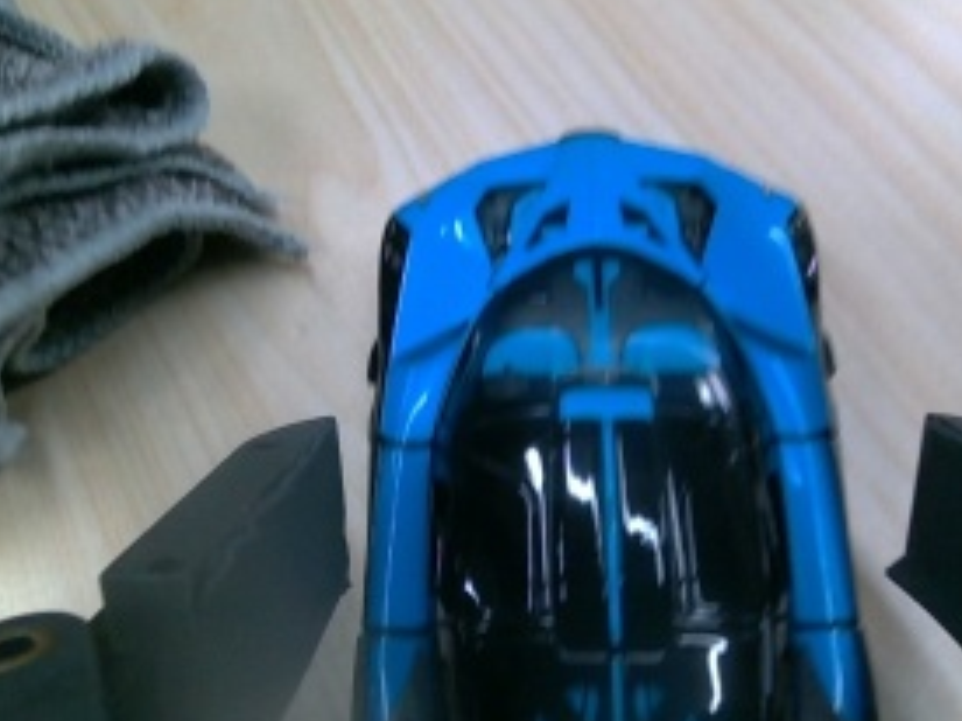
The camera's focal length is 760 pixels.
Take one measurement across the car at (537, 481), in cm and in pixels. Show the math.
True span ≈ 6.2 cm
Endpoints: (372, 481), (837, 481)
Apparent span = 837 − 372 = 465 px
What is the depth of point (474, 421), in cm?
10.1
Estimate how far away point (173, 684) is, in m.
0.063
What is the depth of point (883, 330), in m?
0.136
